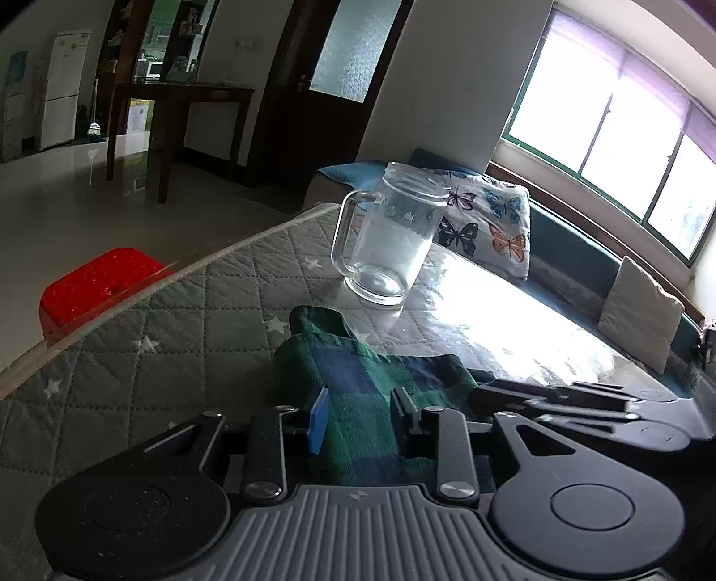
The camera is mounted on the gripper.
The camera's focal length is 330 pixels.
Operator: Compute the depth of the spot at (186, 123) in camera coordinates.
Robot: around 89.7 inches
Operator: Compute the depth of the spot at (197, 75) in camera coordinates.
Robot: around 79.7 inches
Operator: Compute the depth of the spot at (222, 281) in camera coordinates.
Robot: around 12.5 inches
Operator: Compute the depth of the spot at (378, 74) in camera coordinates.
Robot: around 65.6 inches
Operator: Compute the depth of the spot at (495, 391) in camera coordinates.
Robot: around 7.9 inches
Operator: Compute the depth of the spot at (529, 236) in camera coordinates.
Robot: around 59.9 inches
